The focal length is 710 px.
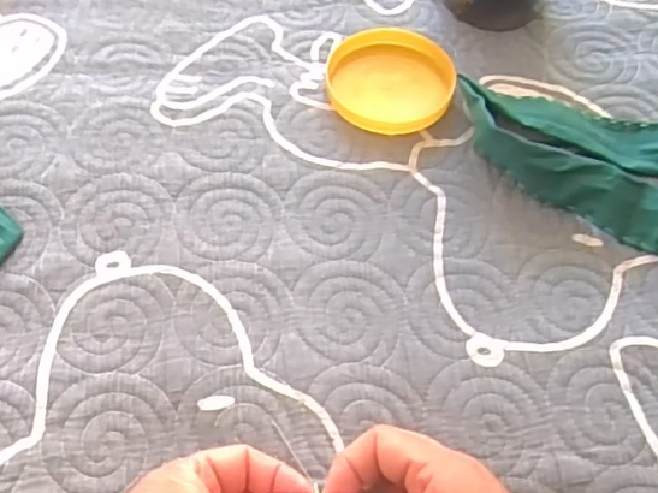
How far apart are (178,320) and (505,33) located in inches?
12.26

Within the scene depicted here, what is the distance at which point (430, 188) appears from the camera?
17.14 inches

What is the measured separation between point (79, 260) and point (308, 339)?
0.445ft

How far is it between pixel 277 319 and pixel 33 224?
0.152 m

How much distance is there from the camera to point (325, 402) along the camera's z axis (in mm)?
360

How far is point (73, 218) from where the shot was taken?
405 mm

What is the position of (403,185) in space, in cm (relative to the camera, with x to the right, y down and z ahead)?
(4.6, -3.7, 43.4)

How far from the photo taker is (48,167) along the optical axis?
42.0cm

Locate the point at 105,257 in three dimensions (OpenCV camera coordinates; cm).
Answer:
(-12.6, 0.6, 39.4)

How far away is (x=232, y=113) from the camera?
1.483 ft

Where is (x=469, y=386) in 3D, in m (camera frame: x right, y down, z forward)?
(0.074, 0.074, 0.373)

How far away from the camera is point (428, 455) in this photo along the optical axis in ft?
0.996

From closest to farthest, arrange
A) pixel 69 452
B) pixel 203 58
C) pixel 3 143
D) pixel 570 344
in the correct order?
pixel 69 452
pixel 570 344
pixel 3 143
pixel 203 58

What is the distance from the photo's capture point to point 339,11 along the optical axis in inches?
20.03

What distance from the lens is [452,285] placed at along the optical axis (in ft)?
1.326

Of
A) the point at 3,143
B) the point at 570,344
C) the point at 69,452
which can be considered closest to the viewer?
the point at 69,452

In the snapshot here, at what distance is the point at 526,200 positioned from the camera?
1.419 feet

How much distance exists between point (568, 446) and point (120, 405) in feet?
0.741

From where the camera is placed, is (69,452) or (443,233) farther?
(443,233)

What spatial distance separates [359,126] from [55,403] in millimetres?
242

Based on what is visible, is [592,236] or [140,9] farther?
[140,9]

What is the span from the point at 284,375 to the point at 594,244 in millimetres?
198
